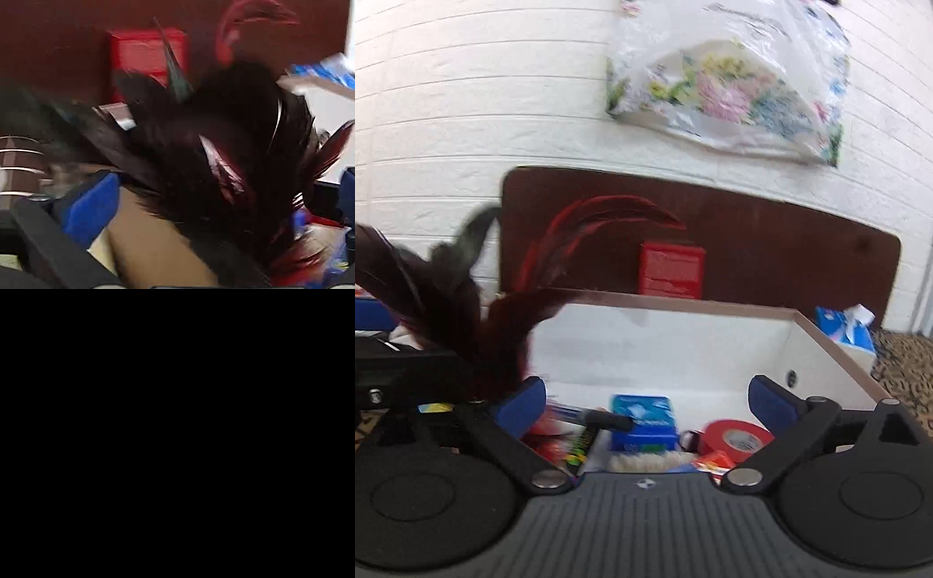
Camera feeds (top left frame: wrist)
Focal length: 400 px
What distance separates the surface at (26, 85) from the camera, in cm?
50.8

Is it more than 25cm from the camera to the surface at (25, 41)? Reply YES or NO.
YES

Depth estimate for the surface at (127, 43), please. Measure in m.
0.526

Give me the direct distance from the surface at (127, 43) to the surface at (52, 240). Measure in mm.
469

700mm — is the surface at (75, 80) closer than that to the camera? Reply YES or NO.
YES

